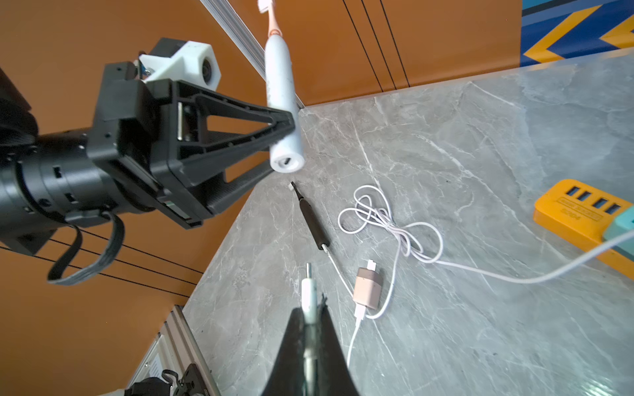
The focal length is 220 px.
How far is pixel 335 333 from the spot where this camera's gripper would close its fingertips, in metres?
0.02

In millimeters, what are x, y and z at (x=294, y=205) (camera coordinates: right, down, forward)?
(-40, 28, 559)

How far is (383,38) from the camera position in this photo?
0.49 metres

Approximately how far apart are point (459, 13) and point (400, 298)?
0.46m

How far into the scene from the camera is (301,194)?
565 mm

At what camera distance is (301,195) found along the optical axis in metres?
0.56

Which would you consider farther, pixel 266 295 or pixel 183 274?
pixel 183 274

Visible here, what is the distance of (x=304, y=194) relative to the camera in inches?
21.84

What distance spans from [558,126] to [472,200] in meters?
0.14

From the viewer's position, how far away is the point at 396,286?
330 millimetres

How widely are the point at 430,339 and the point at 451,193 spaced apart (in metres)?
0.20

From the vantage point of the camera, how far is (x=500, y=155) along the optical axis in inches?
13.18

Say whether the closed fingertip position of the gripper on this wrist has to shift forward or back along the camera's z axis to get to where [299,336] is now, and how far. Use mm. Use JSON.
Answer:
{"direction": "back", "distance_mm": 19}

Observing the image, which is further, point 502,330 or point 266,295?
point 266,295

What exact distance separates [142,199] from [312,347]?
0.421 ft

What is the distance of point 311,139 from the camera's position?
0.66 metres

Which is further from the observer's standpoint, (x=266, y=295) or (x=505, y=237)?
(x=266, y=295)

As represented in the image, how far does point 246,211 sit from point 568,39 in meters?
0.74

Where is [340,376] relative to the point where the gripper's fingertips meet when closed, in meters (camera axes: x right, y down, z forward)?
(0.008, -0.003, -0.033)

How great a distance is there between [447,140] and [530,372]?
0.31 metres

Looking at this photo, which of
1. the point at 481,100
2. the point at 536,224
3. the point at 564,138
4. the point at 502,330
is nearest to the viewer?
the point at 502,330

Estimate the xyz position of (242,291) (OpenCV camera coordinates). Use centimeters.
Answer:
(-15.7, 21.4, 51.5)

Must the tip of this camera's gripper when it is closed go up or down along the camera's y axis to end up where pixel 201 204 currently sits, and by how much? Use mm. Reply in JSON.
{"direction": "up", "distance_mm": 44}

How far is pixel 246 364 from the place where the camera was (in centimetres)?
41.6

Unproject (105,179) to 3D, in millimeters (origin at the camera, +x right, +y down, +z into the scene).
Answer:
(-116, -7, 126)

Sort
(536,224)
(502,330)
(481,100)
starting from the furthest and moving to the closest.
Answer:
1. (481,100)
2. (536,224)
3. (502,330)

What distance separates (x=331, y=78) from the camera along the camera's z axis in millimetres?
653
